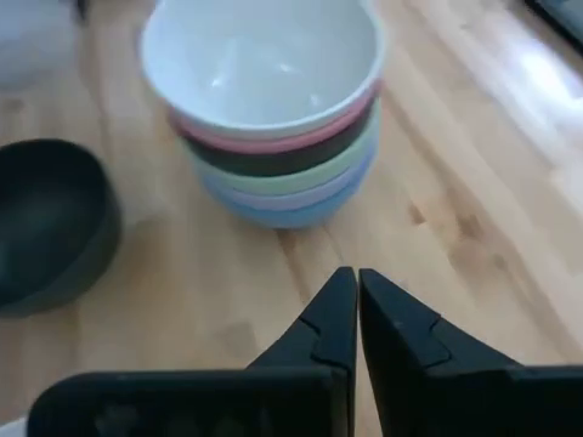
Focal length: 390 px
### I need the actual distance from the surface at (10, 147) to the surface at (122, 364), not the on-screen one. Report lengths in m. A rough figure will do.
0.20

### I need the actual distance from the surface at (286, 81) to the surface at (72, 151), not the on-screen one. Report lengths in m. A rough figure will do.
0.19

### I need the actual distance from the surface at (453, 356) to the surface at (432, 409), not the on-screen one. Report lengths in m. A rough figure will do.
0.01

### Quick one: the surface at (453, 356) or the surface at (72, 151), which is farther out from the camera?
surface at (72, 151)

### Can you tell how much farther the camera is from the surface at (122, 364) than from the surface at (432, 409)? Report lengths in m. A rough figure will do.
0.26

### Quick one: depth of the surface at (371, 205)? Report lengths in m. A rough figure will do.
0.37

